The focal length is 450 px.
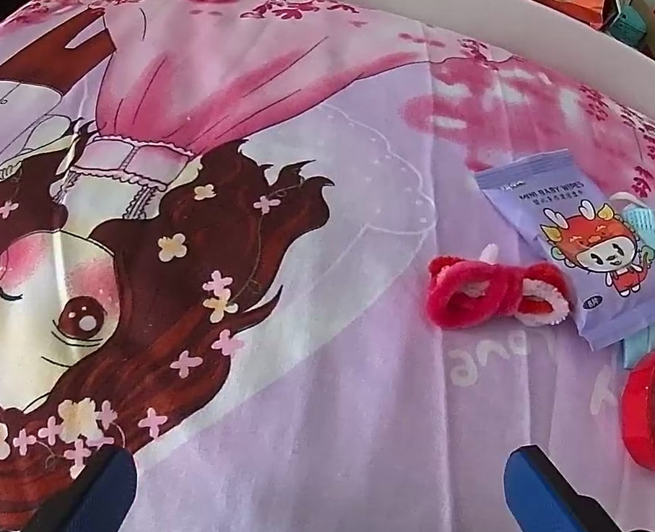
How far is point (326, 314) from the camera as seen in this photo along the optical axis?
16.1 cm

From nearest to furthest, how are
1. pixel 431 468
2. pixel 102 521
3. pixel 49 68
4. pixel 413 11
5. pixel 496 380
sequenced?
pixel 102 521 < pixel 431 468 < pixel 496 380 < pixel 49 68 < pixel 413 11

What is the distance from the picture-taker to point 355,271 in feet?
0.565

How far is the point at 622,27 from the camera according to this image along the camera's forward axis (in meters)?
0.393

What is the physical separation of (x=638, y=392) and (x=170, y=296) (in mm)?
189

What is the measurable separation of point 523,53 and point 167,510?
38.6 cm

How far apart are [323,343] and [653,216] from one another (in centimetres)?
17.7

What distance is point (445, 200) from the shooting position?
7.76 inches

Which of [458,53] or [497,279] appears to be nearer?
[497,279]

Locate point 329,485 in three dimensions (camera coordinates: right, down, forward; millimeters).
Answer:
(1, 69, 128)

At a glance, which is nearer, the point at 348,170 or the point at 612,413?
the point at 612,413

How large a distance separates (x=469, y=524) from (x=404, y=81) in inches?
9.05

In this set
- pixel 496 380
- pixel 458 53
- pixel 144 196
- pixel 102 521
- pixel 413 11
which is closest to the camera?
pixel 102 521

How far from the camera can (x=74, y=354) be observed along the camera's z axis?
0.144 metres

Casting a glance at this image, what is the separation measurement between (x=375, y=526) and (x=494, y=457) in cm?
4.9

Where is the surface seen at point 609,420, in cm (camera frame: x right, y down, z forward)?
(11.7, 6.0, 14.8)

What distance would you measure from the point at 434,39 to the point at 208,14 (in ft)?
0.534

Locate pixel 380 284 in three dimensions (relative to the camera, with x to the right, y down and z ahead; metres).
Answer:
(0.021, 0.007, 0.170)

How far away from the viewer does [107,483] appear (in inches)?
3.32

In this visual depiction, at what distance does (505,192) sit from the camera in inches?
7.75

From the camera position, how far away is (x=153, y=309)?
0.158 m

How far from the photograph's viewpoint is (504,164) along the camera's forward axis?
21.6cm

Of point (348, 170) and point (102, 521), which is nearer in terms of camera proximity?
point (102, 521)
